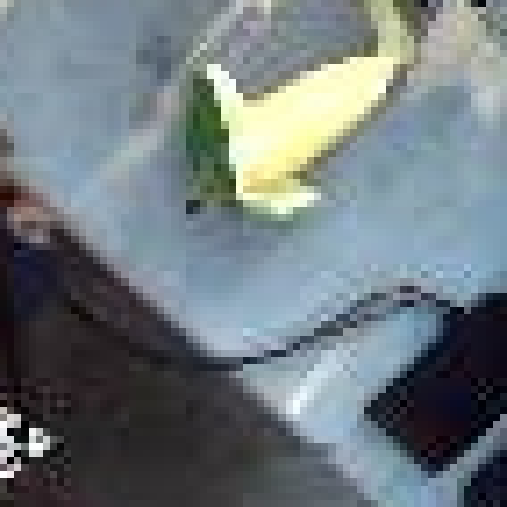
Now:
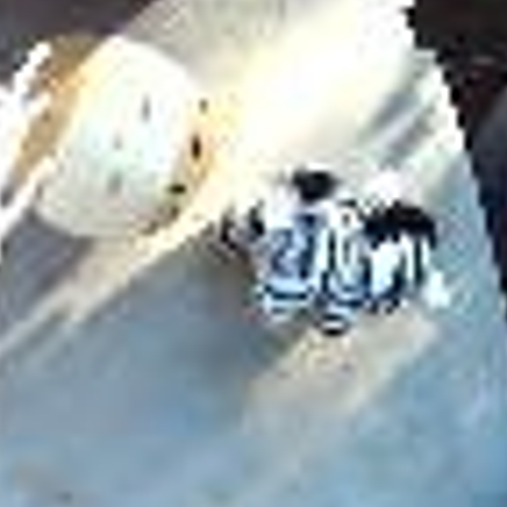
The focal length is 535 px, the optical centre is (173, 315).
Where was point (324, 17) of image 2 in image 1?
out of view
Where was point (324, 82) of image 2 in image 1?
out of view
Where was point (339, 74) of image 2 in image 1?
out of view
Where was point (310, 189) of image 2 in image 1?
out of view
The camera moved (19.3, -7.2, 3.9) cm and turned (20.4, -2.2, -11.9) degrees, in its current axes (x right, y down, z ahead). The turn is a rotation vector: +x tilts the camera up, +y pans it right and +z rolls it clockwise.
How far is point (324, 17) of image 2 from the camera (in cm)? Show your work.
Match in image 1: out of view, so can't triangulate
Depth ≈ 38.4 cm
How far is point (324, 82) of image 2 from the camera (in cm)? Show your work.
Match in image 1: out of view, so can't triangulate
Depth ≈ 39.9 cm
